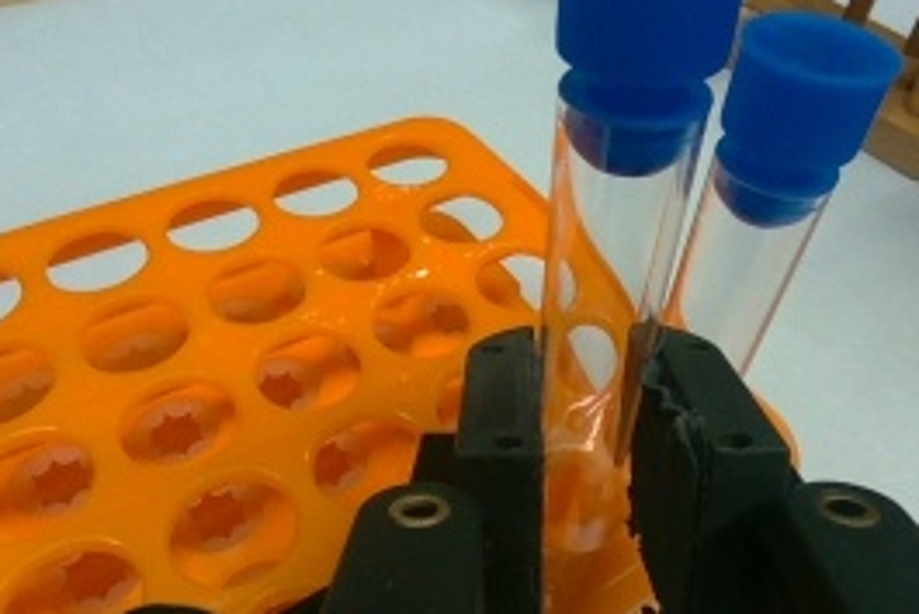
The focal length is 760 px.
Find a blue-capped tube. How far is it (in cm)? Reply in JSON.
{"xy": [816, 74], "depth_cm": 7.4}
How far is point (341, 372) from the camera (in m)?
0.134
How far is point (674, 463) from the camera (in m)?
0.081
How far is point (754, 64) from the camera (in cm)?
7.7
